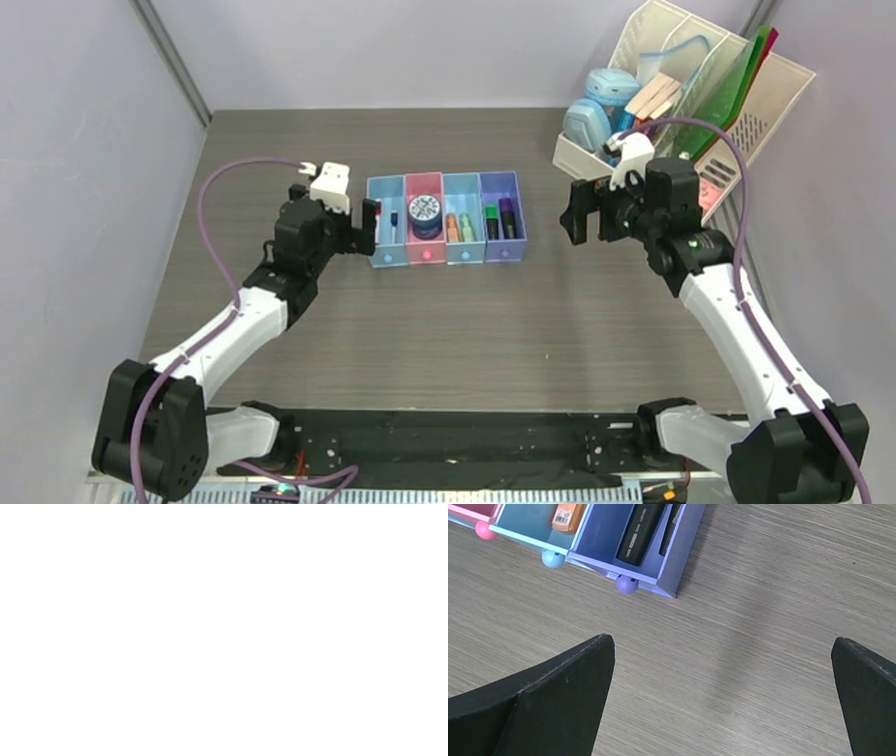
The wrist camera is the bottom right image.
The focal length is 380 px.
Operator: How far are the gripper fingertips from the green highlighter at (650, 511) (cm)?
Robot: 23.7
